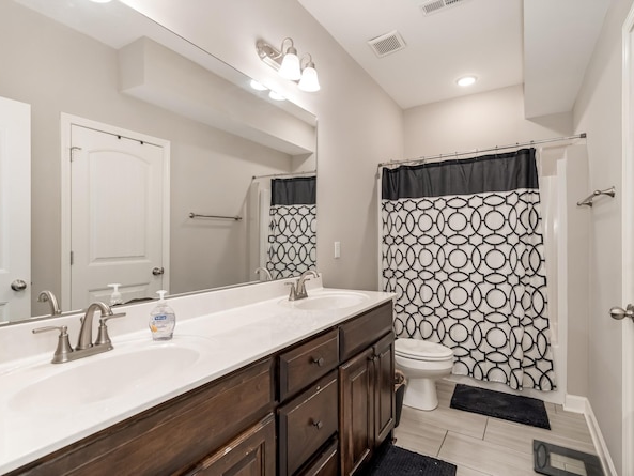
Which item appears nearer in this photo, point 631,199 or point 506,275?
point 631,199

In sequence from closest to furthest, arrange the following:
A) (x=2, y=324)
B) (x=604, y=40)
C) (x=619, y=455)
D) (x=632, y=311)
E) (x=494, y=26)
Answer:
1. (x=2, y=324)
2. (x=632, y=311)
3. (x=619, y=455)
4. (x=604, y=40)
5. (x=494, y=26)

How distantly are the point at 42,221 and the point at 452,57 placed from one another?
2813 millimetres

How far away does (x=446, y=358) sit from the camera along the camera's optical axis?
7.46 ft

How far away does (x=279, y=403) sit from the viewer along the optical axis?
1.07 metres

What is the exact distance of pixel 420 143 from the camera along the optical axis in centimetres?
353

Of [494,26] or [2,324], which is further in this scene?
[494,26]

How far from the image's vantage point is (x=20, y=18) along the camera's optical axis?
3.10ft

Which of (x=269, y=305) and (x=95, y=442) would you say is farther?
(x=269, y=305)

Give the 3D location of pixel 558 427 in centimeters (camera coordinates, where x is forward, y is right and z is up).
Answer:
(217, 151, -118)

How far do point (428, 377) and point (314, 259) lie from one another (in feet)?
3.60

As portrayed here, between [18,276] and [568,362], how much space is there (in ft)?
10.1

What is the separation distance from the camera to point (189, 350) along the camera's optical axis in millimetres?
1011

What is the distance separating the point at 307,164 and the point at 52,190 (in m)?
1.38

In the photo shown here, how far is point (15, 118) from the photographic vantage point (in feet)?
3.05

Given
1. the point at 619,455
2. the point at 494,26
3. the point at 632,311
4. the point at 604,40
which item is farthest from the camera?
the point at 494,26

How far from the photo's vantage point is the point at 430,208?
277 centimetres

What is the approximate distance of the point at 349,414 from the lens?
146cm

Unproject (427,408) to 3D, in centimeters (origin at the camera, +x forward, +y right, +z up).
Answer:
(237, 75, -117)

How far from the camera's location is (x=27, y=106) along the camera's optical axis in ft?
3.13

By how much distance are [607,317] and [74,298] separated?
2.32 m

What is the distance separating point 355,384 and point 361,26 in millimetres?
2182

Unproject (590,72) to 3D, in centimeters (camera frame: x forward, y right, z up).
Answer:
(213, 167, 101)
